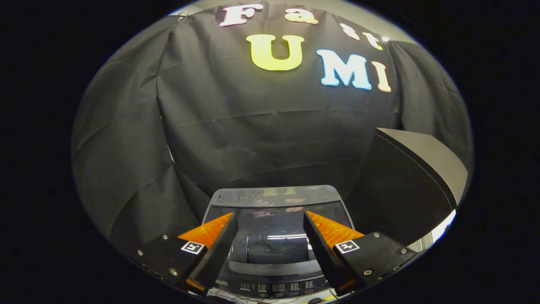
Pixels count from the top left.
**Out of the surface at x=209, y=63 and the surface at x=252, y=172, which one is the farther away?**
surface at x=252, y=172

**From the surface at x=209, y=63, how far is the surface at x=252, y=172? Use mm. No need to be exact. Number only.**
624

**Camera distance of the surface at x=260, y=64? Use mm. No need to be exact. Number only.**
460

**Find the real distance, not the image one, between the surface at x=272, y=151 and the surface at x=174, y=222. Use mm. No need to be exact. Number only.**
647

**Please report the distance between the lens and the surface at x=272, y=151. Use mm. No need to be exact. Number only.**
647

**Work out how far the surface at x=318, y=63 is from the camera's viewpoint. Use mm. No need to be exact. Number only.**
483

